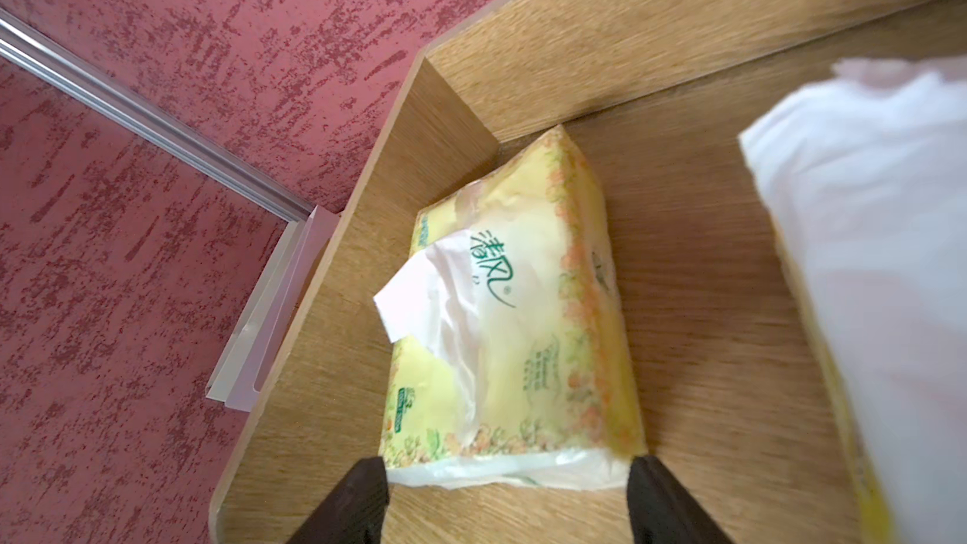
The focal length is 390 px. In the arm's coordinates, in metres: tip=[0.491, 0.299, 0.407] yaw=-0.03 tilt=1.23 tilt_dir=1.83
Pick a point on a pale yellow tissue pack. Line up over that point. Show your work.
Pale yellow tissue pack: pixel (521, 411)
Going straight down, the gripper lands at: (624, 518)
Gap right in the image ≈ -0.010 m
Gap up in the image ≈ 0.024 m
Image right, in the arm's axes = (cos(yaw), sin(yaw)) = (cos(-0.03), sin(-0.03)) = (1.000, -0.030)
Image up, in the arm's axes = (-sin(yaw), cos(yaw)) = (0.030, 1.000)
Move = gap right · image right + gap up · image up = -0.010 · (1.000, -0.030) + 0.024 · (0.030, 1.000) = (-0.009, 0.024) m
New position = tip + move = (0.491, 0.299) + (-0.009, 0.024) = (0.482, 0.323) m
Length of the move = √((-0.009)² + 0.024²) = 0.026 m
Lined up before moving (within 0.02 m)? 0.026 ≥ 0.02, so no
